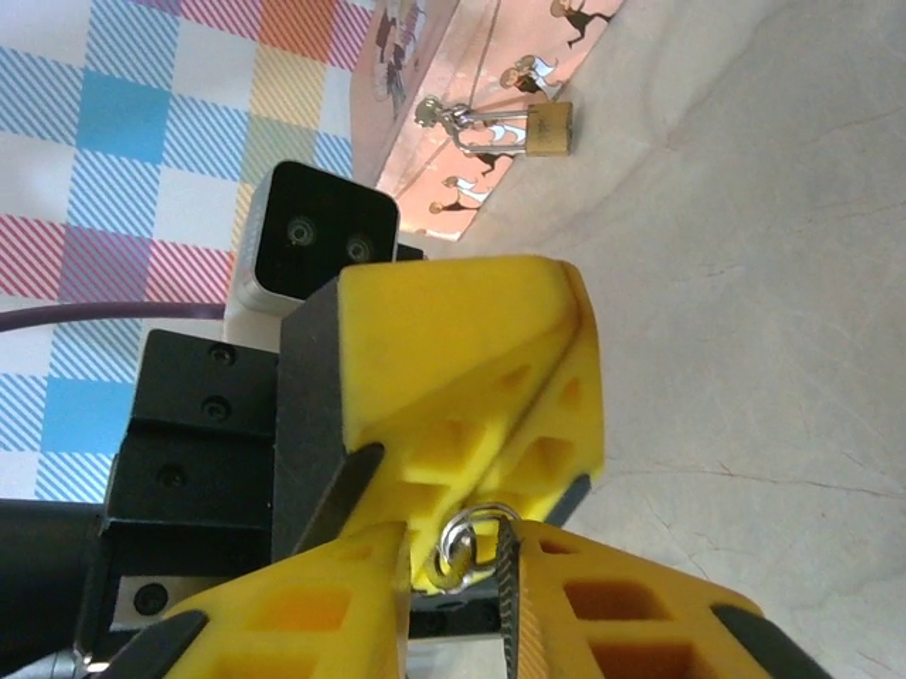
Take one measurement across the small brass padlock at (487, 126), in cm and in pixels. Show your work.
Real size ≈ 9.6 cm
Edges: (417, 123), (570, 130)
Size in pixels = sqrt((570 - 417)^2 + (130 - 123)^2) = 153 px
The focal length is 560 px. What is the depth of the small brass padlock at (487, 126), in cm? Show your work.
Depth = focal length * real size / size in pixels = 560 * 9.6 / 153 = 35.1 cm
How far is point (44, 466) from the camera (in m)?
0.642
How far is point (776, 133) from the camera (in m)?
0.209
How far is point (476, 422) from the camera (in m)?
0.084
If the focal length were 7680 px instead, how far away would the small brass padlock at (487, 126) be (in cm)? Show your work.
Depth = focal length * real size / size in pixels = 7680 * 9.6 / 153 = 481.9 cm
